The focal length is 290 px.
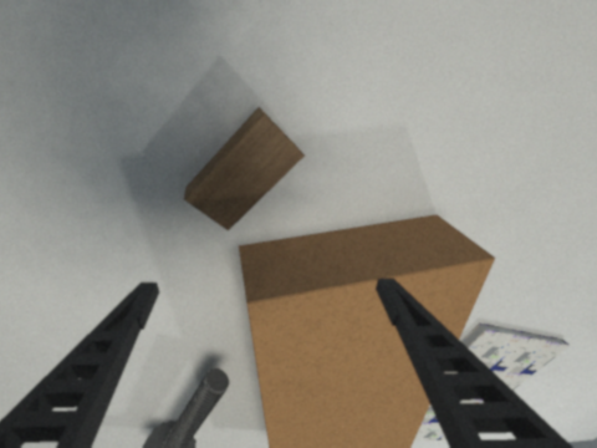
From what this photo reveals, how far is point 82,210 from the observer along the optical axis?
0.15m

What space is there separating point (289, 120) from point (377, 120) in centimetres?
5.0

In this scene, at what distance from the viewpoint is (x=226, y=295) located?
0.671ft

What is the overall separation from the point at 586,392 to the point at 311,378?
1.786 ft

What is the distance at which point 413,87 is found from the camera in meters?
0.16

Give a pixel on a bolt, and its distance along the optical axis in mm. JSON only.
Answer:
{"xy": [190, 415], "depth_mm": 220}

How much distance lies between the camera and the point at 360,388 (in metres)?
0.22

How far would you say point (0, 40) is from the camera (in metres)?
0.10

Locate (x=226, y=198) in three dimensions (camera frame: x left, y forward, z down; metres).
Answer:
(0.038, 0.147, -0.013)

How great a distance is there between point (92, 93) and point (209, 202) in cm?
7.1

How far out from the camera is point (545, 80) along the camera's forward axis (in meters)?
0.18

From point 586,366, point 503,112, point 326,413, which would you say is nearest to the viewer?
point 503,112

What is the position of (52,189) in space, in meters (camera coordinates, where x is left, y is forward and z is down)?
(0.127, 0.136, -0.018)

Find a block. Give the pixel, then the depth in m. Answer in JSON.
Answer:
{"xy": [243, 171], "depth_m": 0.142}

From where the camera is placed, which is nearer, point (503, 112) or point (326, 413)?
point (503, 112)

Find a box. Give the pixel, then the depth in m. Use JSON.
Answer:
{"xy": [346, 331], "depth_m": 0.175}

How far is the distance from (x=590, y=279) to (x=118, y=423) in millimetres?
470

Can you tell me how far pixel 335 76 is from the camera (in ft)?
0.48

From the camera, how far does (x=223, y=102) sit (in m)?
0.14
